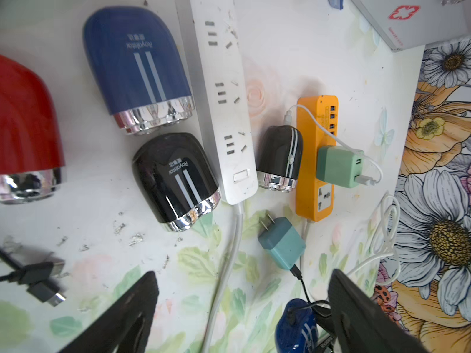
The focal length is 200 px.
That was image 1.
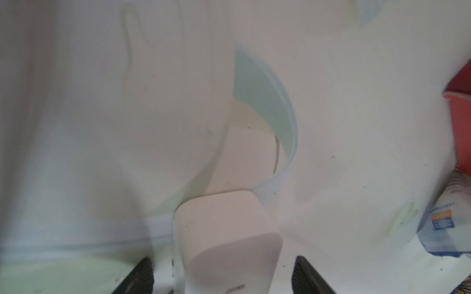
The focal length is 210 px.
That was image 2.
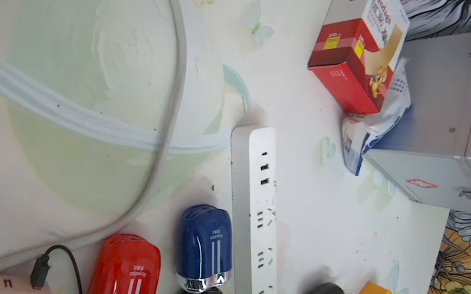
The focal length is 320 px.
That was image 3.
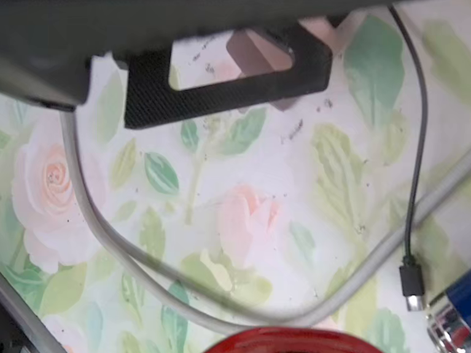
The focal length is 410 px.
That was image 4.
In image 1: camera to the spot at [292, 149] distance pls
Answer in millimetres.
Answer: 215 mm
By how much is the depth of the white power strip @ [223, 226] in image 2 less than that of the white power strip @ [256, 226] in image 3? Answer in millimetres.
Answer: 259 mm
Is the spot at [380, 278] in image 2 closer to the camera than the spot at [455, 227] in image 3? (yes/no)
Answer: yes
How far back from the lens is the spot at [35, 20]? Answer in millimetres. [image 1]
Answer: 117 mm
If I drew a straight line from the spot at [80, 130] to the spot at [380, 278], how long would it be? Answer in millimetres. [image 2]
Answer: 309 mm
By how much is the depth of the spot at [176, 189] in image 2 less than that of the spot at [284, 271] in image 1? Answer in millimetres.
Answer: 213 mm
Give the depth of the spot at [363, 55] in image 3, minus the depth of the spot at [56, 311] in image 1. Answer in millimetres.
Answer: 261 mm
